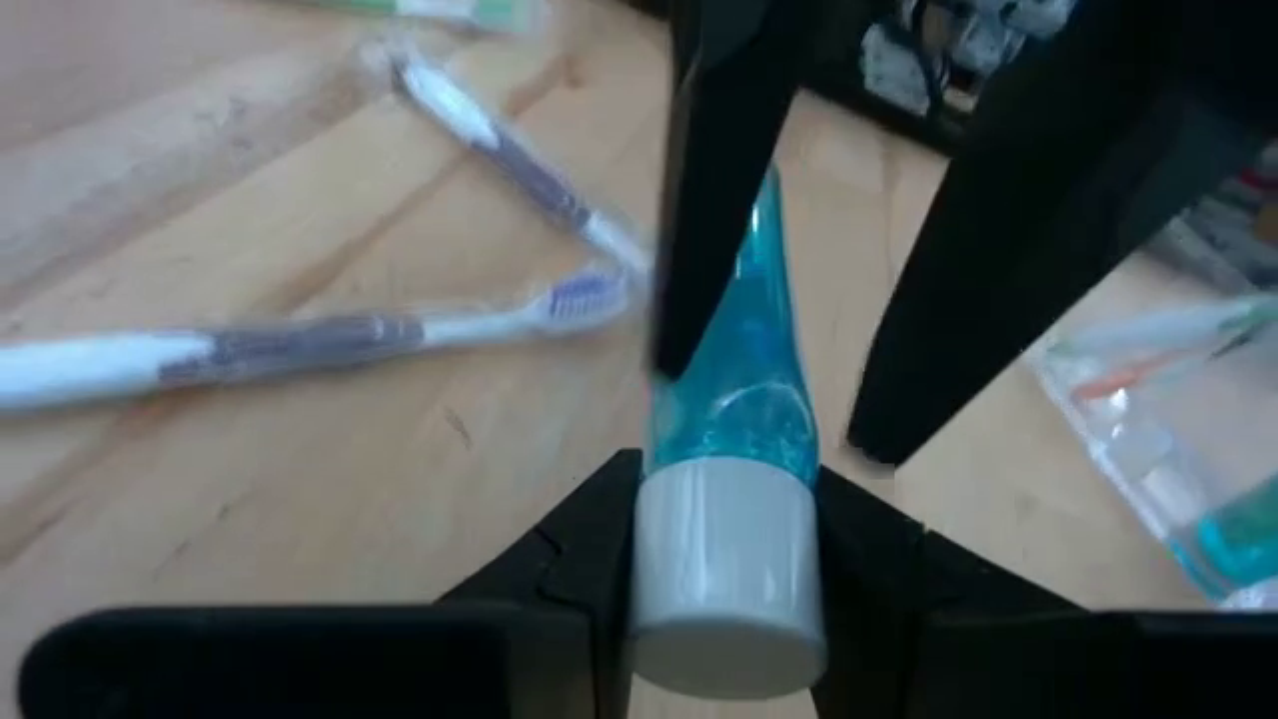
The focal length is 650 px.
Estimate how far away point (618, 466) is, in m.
0.096
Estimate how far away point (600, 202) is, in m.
0.265
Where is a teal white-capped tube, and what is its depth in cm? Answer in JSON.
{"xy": [725, 602], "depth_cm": 6.4}
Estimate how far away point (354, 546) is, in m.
0.139
